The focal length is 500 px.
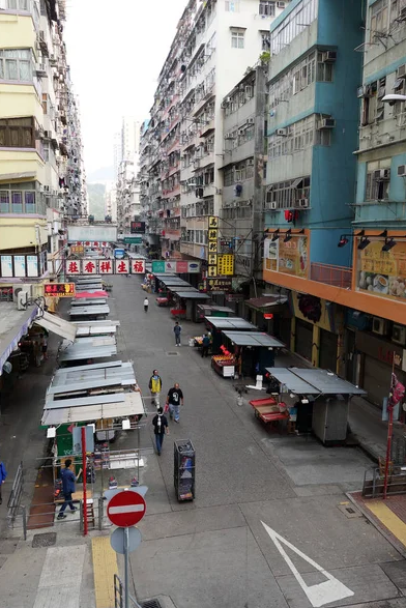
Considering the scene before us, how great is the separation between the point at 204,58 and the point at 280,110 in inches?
861

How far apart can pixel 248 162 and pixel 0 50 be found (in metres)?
17.3

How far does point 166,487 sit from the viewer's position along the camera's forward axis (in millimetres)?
13903

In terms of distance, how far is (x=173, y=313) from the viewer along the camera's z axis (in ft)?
140

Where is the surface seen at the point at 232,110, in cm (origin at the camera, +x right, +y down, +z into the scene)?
(230, -1511, 3926)

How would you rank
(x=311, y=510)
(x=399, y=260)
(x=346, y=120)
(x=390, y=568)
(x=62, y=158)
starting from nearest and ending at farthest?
(x=390, y=568), (x=311, y=510), (x=399, y=260), (x=346, y=120), (x=62, y=158)

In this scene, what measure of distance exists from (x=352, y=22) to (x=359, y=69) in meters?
2.08

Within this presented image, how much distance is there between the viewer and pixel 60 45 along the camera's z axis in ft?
168

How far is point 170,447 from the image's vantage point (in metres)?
16.6

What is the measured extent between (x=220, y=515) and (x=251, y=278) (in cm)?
2387

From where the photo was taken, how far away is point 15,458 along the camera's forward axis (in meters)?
15.9

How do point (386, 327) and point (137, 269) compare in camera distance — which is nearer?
point (386, 327)

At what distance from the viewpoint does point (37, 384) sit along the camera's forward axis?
23.9 meters

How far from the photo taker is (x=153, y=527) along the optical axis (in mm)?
11873

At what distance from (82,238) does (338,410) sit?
4391 cm

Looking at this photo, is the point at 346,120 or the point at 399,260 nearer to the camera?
the point at 399,260

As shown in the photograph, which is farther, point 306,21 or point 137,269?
point 137,269

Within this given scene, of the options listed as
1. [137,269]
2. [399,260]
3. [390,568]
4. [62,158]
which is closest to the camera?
[390,568]

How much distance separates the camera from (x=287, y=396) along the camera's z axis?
754 inches

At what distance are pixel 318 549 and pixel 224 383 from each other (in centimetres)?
1344

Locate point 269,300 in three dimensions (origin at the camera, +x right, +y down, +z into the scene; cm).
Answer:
(420, -20, 3173)

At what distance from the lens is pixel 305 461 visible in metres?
15.5

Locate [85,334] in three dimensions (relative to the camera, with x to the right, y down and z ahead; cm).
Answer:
(-628, 160, 2696)
